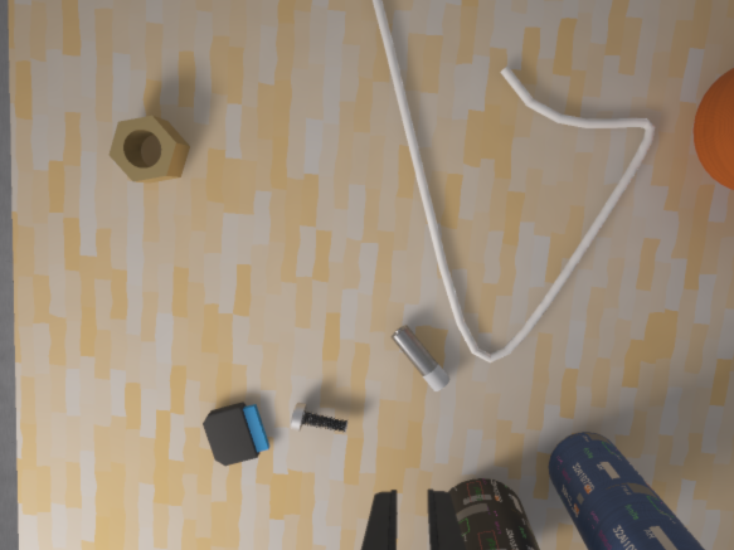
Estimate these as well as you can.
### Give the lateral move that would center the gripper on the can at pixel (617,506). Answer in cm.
right 11.7 cm

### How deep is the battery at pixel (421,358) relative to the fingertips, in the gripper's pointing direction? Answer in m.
0.224 m

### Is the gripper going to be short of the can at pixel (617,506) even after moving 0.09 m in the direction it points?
yes

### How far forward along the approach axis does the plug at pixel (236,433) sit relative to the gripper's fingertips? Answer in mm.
223 mm

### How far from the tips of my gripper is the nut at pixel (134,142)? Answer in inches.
12.2 in

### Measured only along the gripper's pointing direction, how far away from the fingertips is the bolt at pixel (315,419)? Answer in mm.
222 mm

